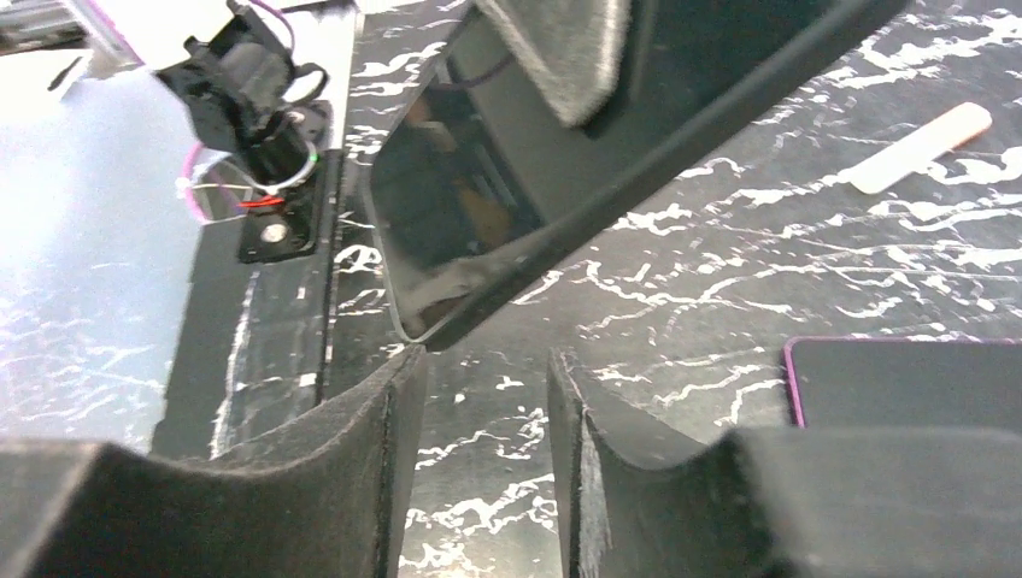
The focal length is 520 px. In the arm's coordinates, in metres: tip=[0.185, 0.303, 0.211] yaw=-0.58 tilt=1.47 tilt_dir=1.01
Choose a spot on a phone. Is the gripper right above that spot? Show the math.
Phone: pixel (494, 187)
Going straight down, the gripper lands at: (484, 356)
Offset right in the picture ≈ 0.010 m
Offset up in the picture ≈ 0.025 m
Picture right, in the arm's axes = (cos(yaw), sin(yaw)) = (cos(-0.58), sin(-0.58)) = (0.836, -0.548)
Picture up, in the arm's axes = (-sin(yaw), cos(yaw)) = (0.548, 0.836)
Move = offset right × picture right + offset up × picture up = 0.010 × (0.836, -0.548) + 0.025 × (0.548, 0.836) = (0.022, 0.015) m
Goal = tip + move = (0.185, 0.303) + (0.022, 0.015) = (0.207, 0.318) m
Distance to move = √(0.022² + 0.015²) = 0.027 m
Lined up (within 0.02 m)? 0.027 ≥ 0.02, so no
